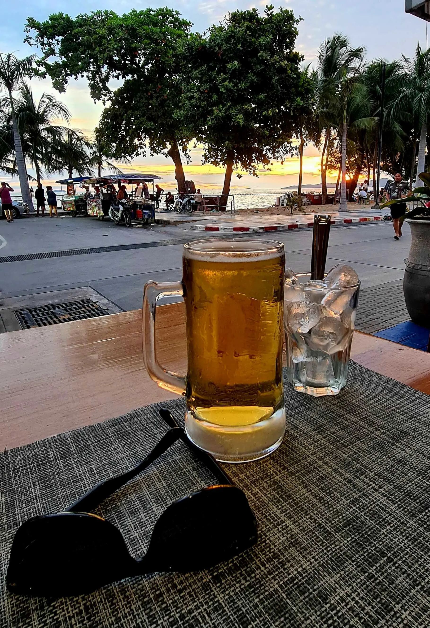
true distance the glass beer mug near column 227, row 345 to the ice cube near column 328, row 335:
0.123 m.
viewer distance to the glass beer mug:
0.341 m.
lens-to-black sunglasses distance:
0.251 m.
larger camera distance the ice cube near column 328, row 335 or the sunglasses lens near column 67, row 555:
The ice cube.
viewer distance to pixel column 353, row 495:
0.309 m.
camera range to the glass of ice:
0.429 m.
